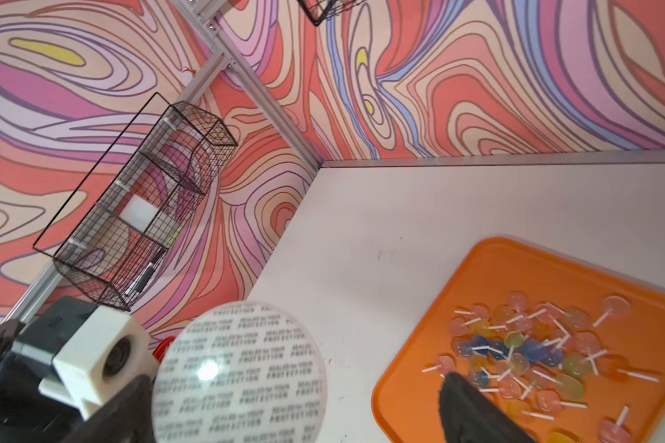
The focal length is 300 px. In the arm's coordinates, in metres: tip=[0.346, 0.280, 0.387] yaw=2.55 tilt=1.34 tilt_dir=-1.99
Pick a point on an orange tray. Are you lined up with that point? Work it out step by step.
Orange tray: pixel (521, 266)
Spot straight below the gripper: (301, 390)
Offset right in the image ~ 0.123 m
Offset up in the image ~ 0.228 m
Image right, in the arm's axes = (cos(yaw), sin(yaw)) = (cos(2.55), sin(2.55)) = (-0.830, 0.558)
Image up, in the arm's axes = (-sin(yaw), cos(yaw)) = (-0.558, -0.830)
Move = offset right * image right + offset up * image up = 0.123 * (-0.830, 0.558) + 0.228 * (-0.558, -0.830) = (-0.229, -0.121) m
Goal = tip + move = (0.346, 0.280) + (-0.229, -0.121) = (0.117, 0.159) m
Distance to move = sqrt((-0.229)**2 + (-0.121)**2) = 0.259 m
Lined up (within 0.02 m)? 0.259 >= 0.02, so no
